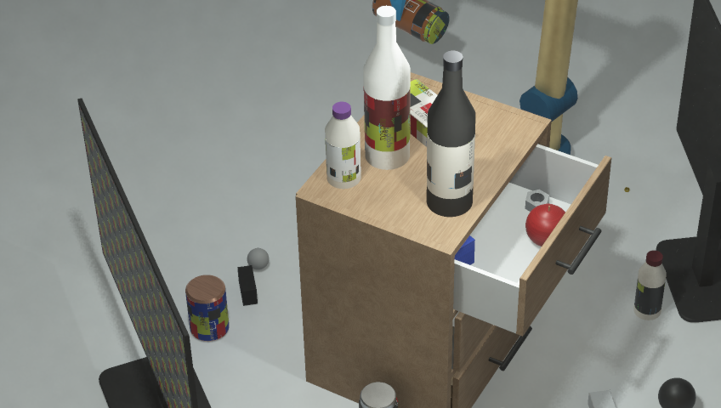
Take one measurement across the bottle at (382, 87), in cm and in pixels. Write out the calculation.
True span ≈ 7.3 cm
Edges: (364, 87), (409, 87)
Span in pixels = 409 - 364 = 45 px
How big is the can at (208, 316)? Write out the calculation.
True span ≈ 12.3 cm
Edges: (203, 276), (211, 340)
Span in pixels = √((211 - 203)² + (340 - 276)²) = 64 px
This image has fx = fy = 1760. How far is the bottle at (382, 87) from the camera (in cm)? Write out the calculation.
Distance from the camera = focal length × true span / span in pixels = 1760 × 7.3 / 45 = 285.5 cm
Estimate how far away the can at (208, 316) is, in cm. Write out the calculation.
Distance from the camera = focal length × true span / span in pixels = 1760 × 12.3 / 64 = 338.2 cm
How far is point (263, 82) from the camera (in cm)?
385.4
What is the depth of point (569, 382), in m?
3.205
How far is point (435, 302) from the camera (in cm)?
288.9
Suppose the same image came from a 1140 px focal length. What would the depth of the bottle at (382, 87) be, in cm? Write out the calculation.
Distance from the camera = focal length × true span / span in pixels = 1140 × 7.3 / 45 = 184.9 cm
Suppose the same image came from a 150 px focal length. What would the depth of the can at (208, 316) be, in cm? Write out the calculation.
Distance from the camera = focal length × true span / span in pixels = 150 × 12.3 / 64 = 28.8 cm
